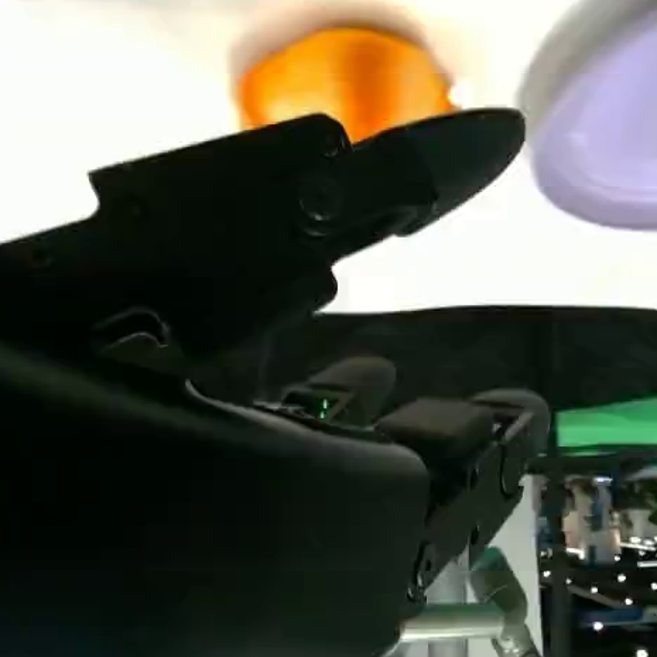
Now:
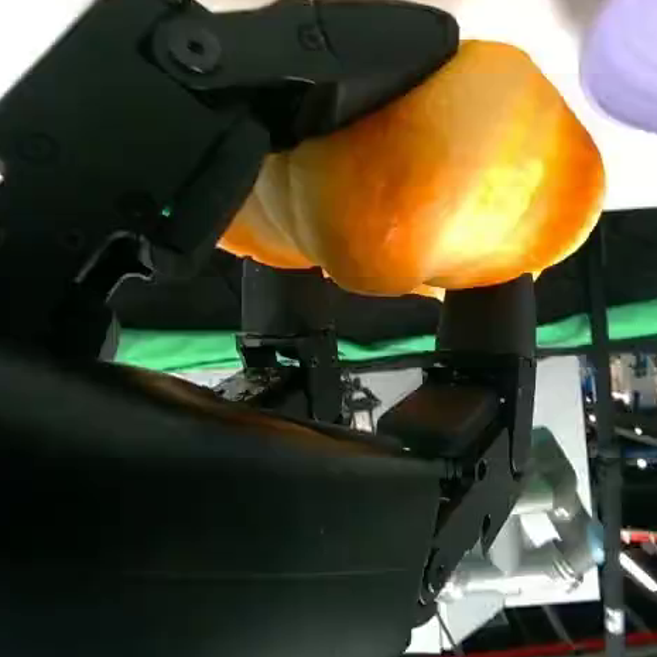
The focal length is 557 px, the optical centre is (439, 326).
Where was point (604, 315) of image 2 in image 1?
[555, 422]
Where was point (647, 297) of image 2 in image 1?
[594, 406]
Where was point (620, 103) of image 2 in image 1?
[559, 192]
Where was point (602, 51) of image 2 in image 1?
[545, 152]
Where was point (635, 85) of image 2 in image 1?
[567, 182]
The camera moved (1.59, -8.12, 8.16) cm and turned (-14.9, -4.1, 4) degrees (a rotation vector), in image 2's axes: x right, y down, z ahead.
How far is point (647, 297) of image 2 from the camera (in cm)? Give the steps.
Same point in image 1: (594, 406)
Lens distortion: small
Corrected for the turn = (594, 406) rotated by (14.9, 4.1, -4) degrees = (638, 248)
Disparity in y = 248 − 297 = -49 px
Pixels from centre = 248 − 326 = -78 px
Depth = (focal length × move down − pixels from centre × move ahead) / disparity = (557 × (-8.12) − (-78) × 8.16) / (-49) = (-4522.84 − (-636.48)) / (-49) = -3886.36 / (-49) = 79.3 cm
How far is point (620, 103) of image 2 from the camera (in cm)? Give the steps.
Same point in image 1: (559, 192)
Lens distortion: small
Corrected for the turn = (559, 192) rotated by (14.9, 4.1, -4) degrees = (601, 9)
Disparity in y = 9 − 103 = -94 px
Pixels from centre = 9 − 326 = -317 px
Depth = (focal length × move down − pixels from centre × move ahead) / disparity = (557 × (-8.12) − (-317) × 8.16) / (-94) = (-4522.84 − (-2586.72)) / (-94) = -1936.12 / (-94) = 20.6 cm
